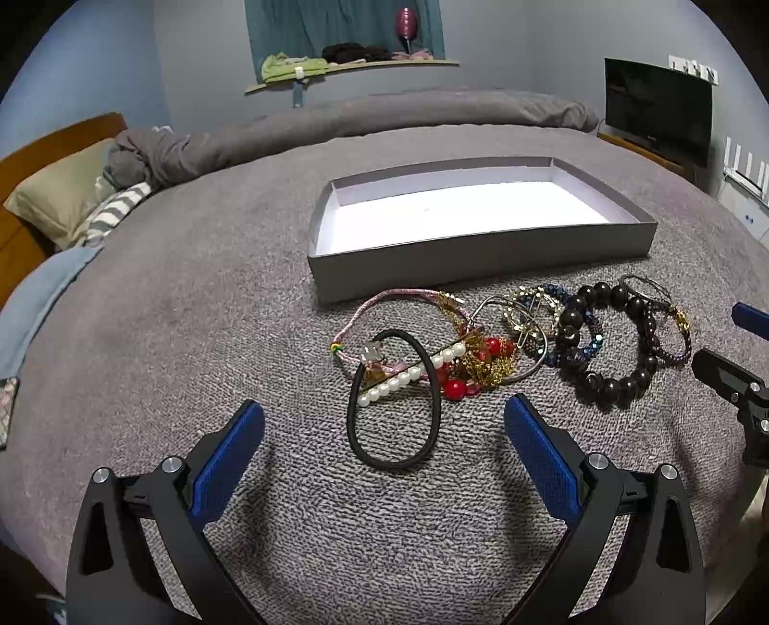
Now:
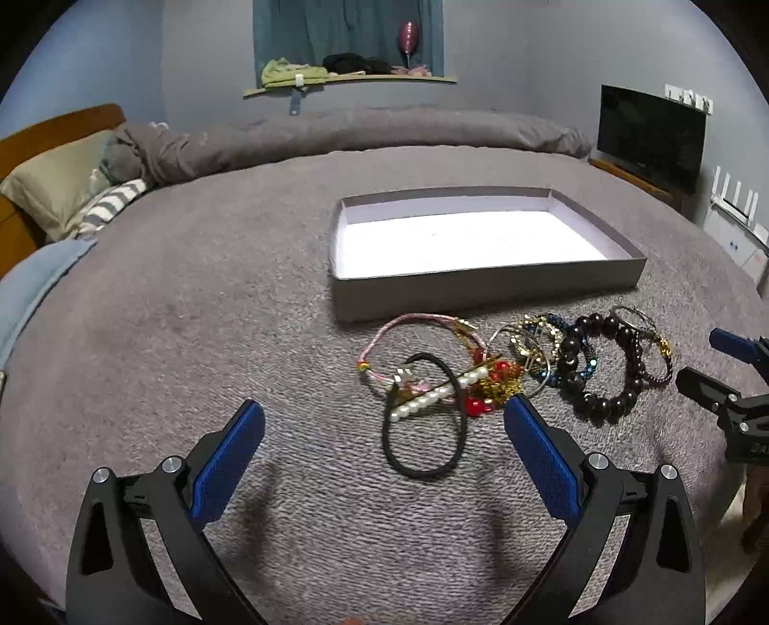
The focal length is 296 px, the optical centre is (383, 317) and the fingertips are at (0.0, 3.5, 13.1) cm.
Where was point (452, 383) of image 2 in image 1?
[423, 362]
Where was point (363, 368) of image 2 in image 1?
[333, 349]
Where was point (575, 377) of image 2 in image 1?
[575, 354]
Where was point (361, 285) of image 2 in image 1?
[334, 262]
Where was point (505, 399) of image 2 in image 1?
[492, 381]
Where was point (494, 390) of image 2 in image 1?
[478, 370]
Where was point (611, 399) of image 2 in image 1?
[620, 380]
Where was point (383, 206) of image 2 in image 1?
[376, 185]
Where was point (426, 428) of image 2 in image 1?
[398, 413]
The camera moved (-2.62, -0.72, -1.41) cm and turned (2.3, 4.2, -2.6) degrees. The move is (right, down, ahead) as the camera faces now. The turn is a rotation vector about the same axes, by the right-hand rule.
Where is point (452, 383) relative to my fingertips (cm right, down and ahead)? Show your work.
Match in image 1: (423, 362)
Lens distortion: small
Corrected for the turn = (423, 362) rotated by (-2.3, -4.2, 2.6) degrees = (399, 375)
Parallax in x = 399 - 452 = -53 px
Pixels from centre = 399 - 383 = 16 px
Depth = (focal length * move right - pixels from centre * move ahead) / parallax = (296 * (-2.62) - 16 * (-1.41)) / (-53) = (-775.52 - (-22.56)) / (-53) = -752.96 / (-53) = 14.2 cm
Right of the camera ~ 3.4 cm
Down from the camera ~ 3.3 cm
From the fingertips = (right, down, depth) - fingertips = (3.4, 3.3, 14.2) - (0.0, 3.5, 13.1) = (3.4, -0.2, 1.1) cm
Would closing now pinch that exact spot? maybe
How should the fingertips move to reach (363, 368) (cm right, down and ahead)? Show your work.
Match in image 1: (333, 349)
Lens distortion: small
Corrected for the turn = (333, 349) rotated by (-2.3, -4.2, 2.6) degrees = (308, 359)
Parallax in x = 308 - 363 = -55 px
Pixels from centre = 308 - 383 = -75 px
Depth = (focal length * move right - pixels from centre * move ahead) / parallax = (296 * (-2.62) - (-75) * (-1.41)) / (-55) = (-775.52 - 105.75) / (-55) = -881.27 / (-55) = 16.0 cm
Right of the camera = (x - centre x) * depth / focal length = (363 - 383) * 16.0 / 296 = -1.1 cm
Down from the camera = (y - centre y) * depth / focal length = (368 - 317) * 16.0 / 296 = 2.8 cm
From the fingertips = (right, down, depth) - fingertips = (-1.1, 2.8, 16.0) - (0.0, 3.5, 13.1) = (-1.1, -0.7, 2.9) cm
Would closing now pinch that exact spot? no
